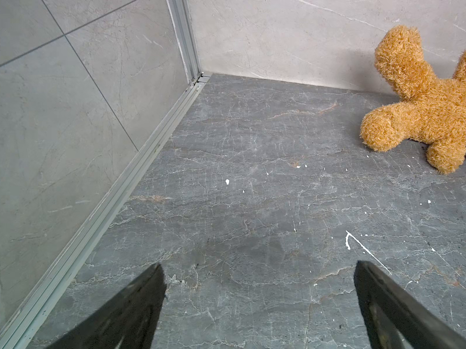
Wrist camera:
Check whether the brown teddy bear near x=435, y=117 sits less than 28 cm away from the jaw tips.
no
